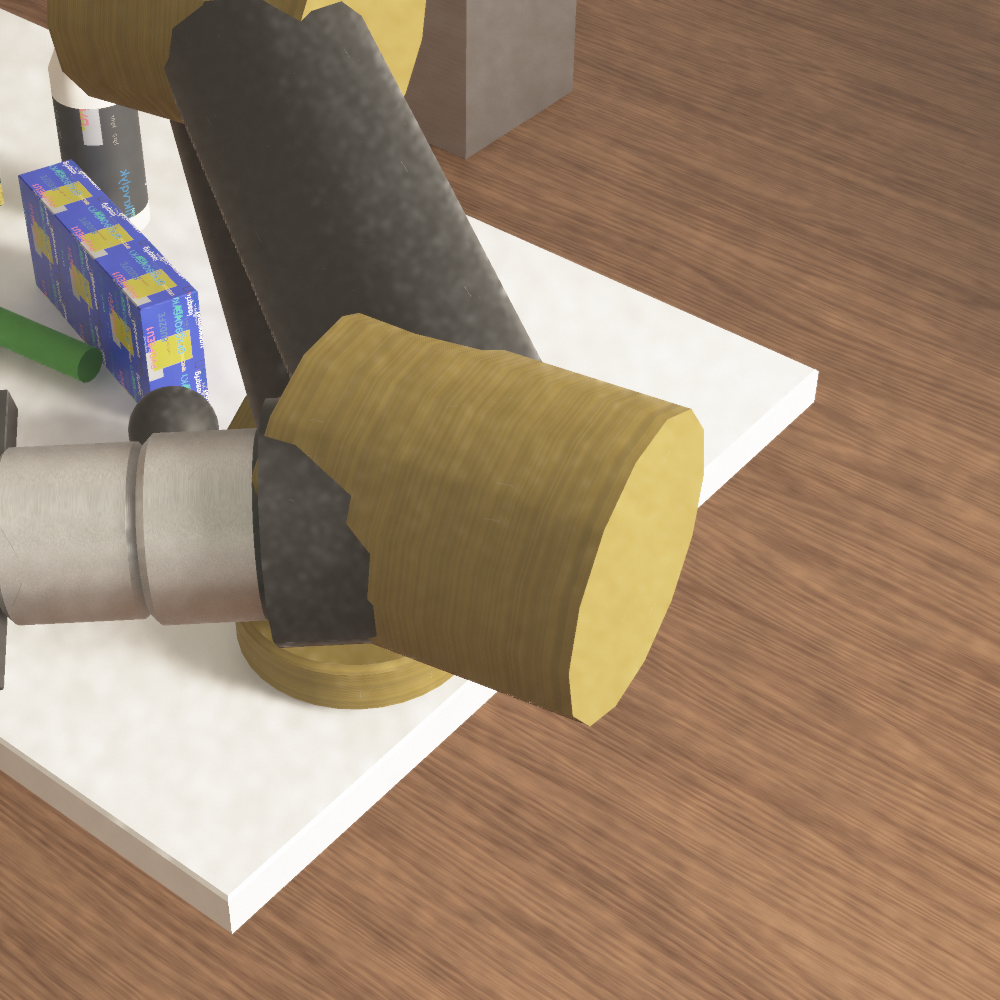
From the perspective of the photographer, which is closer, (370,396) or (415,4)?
(370,396)

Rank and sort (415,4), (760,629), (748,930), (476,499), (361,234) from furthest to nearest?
1. (760,629)
2. (748,930)
3. (415,4)
4. (361,234)
5. (476,499)

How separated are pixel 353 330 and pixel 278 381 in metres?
0.31

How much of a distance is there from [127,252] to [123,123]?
0.17 metres

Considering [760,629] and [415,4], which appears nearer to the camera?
[415,4]

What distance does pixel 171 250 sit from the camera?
1442 mm

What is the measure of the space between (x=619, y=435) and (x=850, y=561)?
1756mm

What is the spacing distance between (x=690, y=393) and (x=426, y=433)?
0.72m

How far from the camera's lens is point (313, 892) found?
1.94 meters

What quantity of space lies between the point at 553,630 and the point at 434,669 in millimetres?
500

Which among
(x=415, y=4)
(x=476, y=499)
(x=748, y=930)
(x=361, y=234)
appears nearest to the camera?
(x=476, y=499)

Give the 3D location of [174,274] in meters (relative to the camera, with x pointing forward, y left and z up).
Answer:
(1.257, 0.208, 0.144)

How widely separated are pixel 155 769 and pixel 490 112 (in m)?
2.07

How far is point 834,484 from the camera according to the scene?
242.9 centimetres

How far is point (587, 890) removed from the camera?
194.9 cm

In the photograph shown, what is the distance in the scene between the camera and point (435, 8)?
9.408 feet

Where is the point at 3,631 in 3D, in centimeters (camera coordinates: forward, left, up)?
(64.9, 16.4, -4.3)

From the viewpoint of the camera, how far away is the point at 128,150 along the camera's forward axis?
1.42m

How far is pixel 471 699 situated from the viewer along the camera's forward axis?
1125 millimetres

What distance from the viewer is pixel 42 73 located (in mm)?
1640

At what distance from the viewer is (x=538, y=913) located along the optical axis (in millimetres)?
1927

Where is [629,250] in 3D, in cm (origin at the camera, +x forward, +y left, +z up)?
(281.7, -18.6, 35.8)
